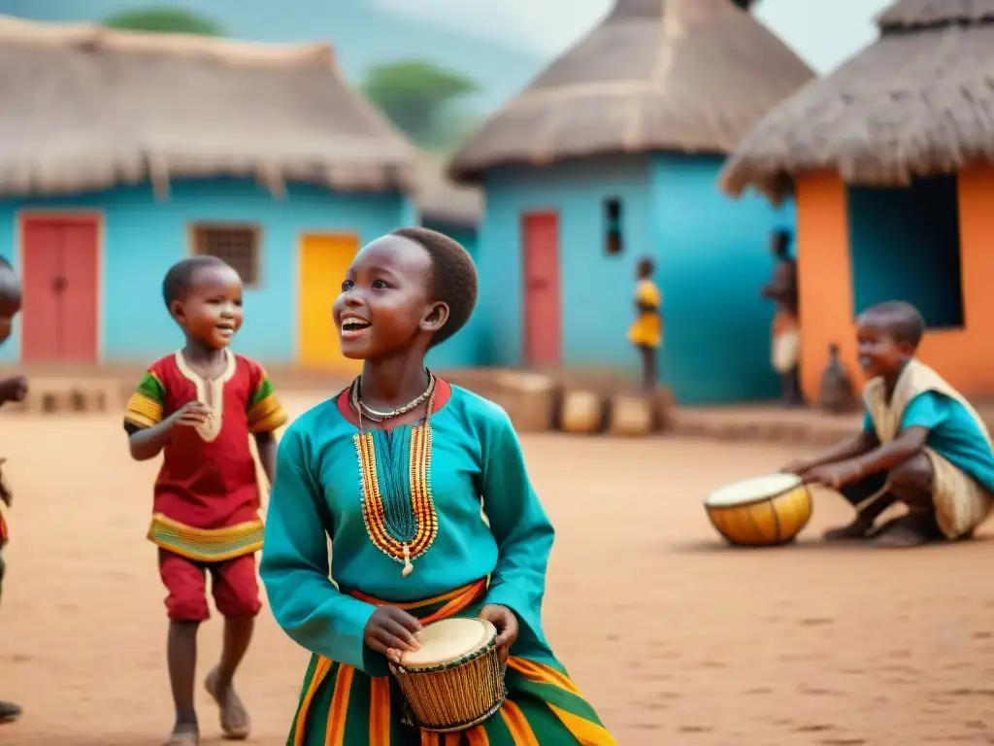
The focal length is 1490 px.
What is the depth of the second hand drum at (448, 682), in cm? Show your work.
Endpoints: (389, 668), (505, 668)
Physical span ≈ 18.7 cm
Span in pixels = 505 - 389 = 116 px
Distance = focal length × physical span / span in pixels = 1490 × 18.7 / 116 = 240.2 cm
